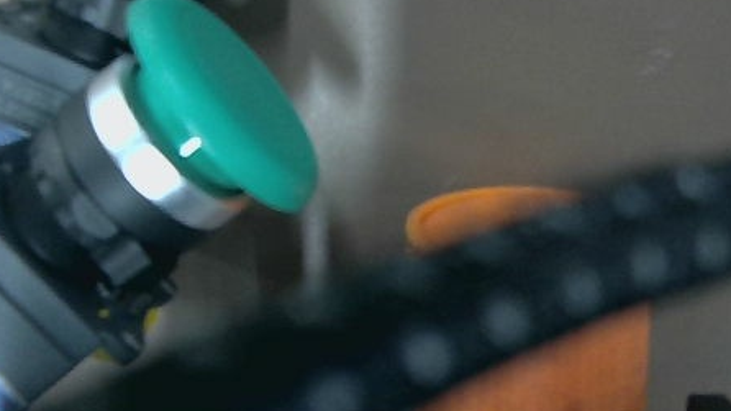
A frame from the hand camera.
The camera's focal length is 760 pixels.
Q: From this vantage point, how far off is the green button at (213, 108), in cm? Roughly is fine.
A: Roughly 10 cm
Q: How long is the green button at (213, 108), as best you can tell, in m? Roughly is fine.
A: Roughly 0.04 m
